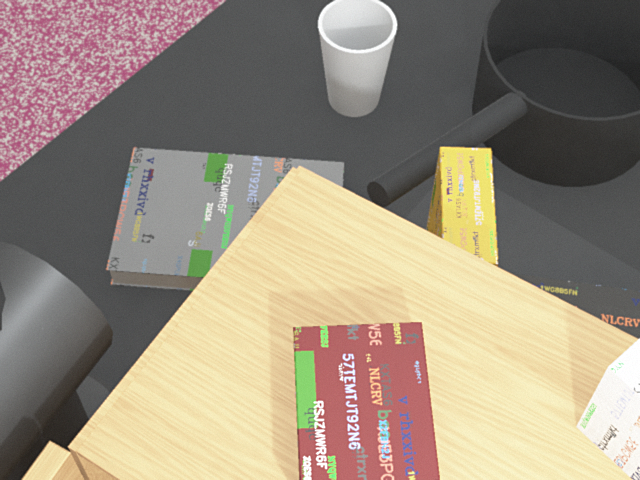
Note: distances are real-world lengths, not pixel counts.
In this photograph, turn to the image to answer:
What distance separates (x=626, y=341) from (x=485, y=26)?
1.252 feet

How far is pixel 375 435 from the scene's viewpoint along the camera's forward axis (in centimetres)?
54.9

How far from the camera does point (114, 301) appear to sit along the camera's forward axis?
0.864 m

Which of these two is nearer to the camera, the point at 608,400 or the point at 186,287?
the point at 608,400

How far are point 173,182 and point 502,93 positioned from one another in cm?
28.7

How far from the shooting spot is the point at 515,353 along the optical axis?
1.988 ft

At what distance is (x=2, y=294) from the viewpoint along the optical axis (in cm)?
61.1

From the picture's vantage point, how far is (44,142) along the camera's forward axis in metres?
2.091

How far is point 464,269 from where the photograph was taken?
0.636m

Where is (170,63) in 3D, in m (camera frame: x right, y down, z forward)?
(-0.142, -0.168, 1.005)

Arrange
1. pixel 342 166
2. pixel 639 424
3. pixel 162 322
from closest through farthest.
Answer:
pixel 639 424 → pixel 162 322 → pixel 342 166

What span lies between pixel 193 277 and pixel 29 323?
25.2 centimetres

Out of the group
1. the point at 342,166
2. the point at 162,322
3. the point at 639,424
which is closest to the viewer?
the point at 639,424

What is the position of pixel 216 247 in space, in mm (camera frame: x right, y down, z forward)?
(-85, 6, 865)

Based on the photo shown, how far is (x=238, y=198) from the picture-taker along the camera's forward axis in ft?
2.926

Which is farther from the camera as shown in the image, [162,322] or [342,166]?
[342,166]

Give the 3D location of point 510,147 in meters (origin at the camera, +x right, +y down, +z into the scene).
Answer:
(0.165, -0.080, 0.919)

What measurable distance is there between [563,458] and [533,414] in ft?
0.095

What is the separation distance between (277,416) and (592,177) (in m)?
0.451

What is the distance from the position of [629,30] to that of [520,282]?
1.398ft

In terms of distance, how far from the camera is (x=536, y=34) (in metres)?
0.997

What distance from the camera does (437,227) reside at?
29.07 inches

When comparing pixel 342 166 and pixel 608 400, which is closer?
pixel 608 400
